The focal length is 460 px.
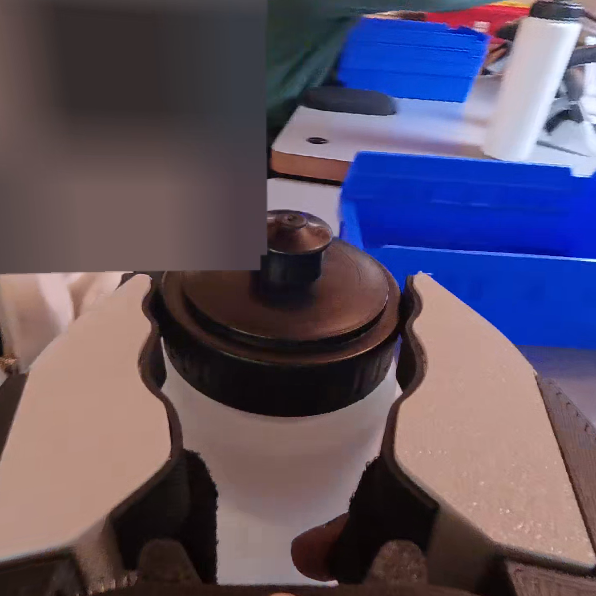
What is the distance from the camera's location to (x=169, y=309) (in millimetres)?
114

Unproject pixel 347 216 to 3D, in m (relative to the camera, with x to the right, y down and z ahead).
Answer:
(0.053, -0.091, 0.514)

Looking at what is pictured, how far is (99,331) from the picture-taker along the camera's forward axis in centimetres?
9.9

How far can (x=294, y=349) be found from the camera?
0.351ft

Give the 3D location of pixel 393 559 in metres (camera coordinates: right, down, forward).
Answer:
(0.012, 0.034, 0.059)

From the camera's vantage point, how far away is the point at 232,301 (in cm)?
11.4

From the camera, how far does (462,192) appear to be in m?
0.548

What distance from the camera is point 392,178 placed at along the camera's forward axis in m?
0.540

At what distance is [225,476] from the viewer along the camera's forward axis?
0.287 m

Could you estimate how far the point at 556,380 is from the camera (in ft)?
1.320

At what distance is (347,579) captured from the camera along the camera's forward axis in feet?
0.804
